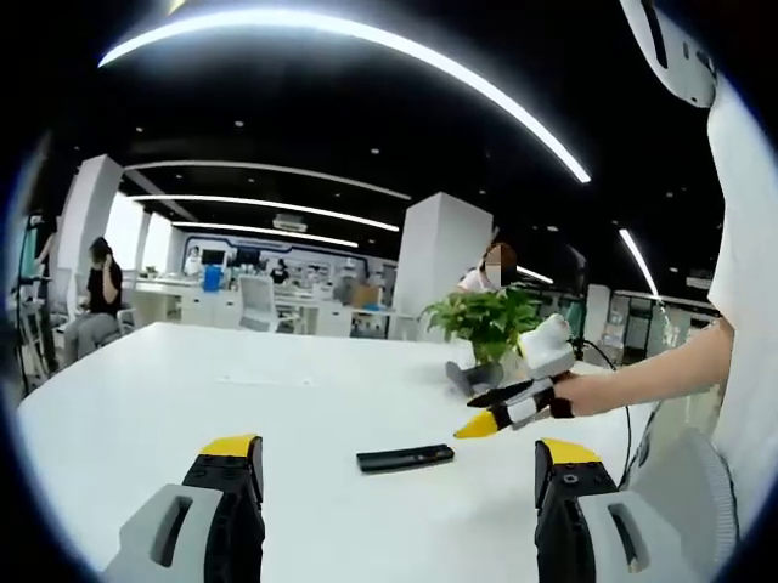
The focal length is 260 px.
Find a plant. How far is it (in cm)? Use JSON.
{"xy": [490, 318], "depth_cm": 69.7}
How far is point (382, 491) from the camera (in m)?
0.27
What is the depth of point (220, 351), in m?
0.65
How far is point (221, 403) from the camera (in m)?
0.38
